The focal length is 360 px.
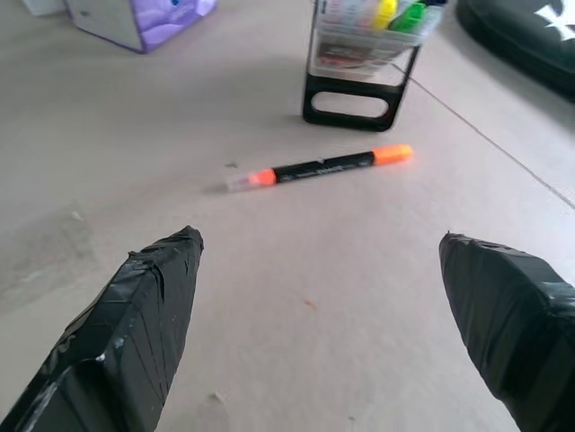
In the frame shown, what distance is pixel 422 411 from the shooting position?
0.598ft

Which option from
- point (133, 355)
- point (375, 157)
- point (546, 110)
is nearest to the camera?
point (133, 355)

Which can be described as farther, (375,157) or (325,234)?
(375,157)

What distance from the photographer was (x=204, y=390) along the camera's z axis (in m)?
0.181

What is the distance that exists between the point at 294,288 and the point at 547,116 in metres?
0.313

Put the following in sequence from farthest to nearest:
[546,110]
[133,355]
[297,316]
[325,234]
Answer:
[546,110]
[325,234]
[297,316]
[133,355]

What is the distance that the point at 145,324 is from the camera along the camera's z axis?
65 millimetres

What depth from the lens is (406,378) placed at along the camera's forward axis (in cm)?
19.1

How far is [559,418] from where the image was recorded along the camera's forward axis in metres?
0.059

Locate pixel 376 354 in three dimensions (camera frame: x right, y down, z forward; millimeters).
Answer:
(53, 78, 198)

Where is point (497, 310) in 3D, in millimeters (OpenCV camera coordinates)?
(45, 20, 73)

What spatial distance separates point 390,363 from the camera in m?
0.196

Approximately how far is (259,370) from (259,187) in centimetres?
12.5

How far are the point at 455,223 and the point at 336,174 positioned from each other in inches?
3.69

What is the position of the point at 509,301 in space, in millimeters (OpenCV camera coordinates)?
(45, 17, 70)

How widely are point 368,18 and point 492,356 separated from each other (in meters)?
0.223

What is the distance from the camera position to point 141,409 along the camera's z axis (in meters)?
0.062

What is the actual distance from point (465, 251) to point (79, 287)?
0.684 ft

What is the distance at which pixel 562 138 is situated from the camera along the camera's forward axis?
0.324 metres

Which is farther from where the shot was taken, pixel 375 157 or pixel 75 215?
pixel 375 157

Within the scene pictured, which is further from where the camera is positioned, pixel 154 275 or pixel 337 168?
pixel 337 168

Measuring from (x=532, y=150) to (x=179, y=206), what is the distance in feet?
0.997

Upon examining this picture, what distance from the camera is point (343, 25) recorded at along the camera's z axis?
0.240 m
